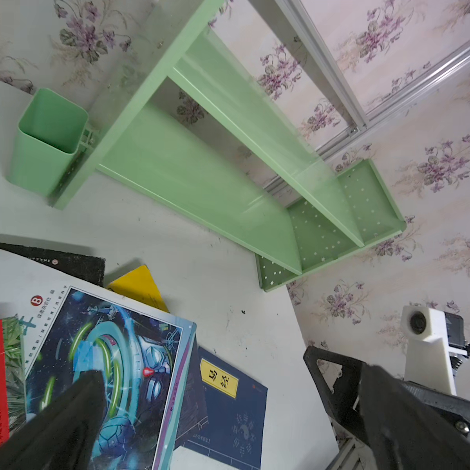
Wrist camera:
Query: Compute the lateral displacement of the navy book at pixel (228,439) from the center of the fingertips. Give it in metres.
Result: Left by 0.012m
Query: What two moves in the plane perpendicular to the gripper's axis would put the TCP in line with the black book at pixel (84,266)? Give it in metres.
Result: Left by 0.201m, then down by 0.110m
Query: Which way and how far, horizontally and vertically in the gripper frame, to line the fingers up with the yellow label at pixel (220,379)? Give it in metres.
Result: Left by 0.026m, then down by 0.337m
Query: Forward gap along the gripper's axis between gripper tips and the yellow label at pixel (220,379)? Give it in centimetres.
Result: 24.1cm
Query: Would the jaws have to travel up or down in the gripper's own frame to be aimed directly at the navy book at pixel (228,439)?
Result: Down
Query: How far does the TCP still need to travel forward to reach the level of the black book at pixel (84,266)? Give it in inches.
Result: 9.1in
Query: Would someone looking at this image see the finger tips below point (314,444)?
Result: No
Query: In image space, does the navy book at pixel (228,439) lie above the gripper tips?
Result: No
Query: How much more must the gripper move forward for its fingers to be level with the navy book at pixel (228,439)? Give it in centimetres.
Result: 17.7cm
